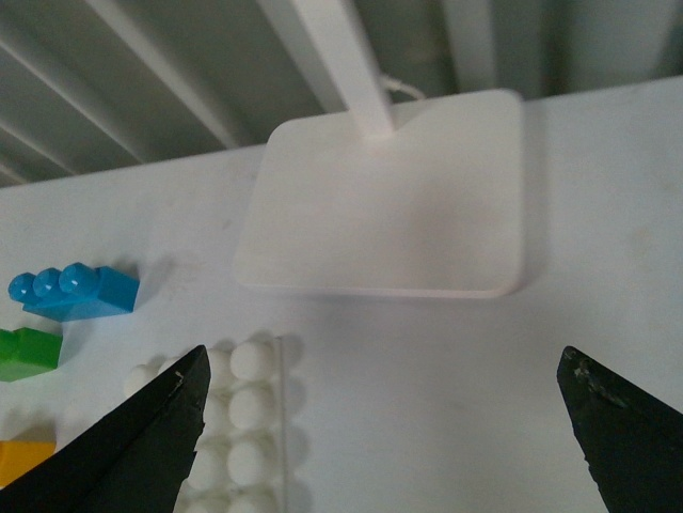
Question: State the distance between the gripper fingertips and the yellow block.
Answer: 37.2 centimeters

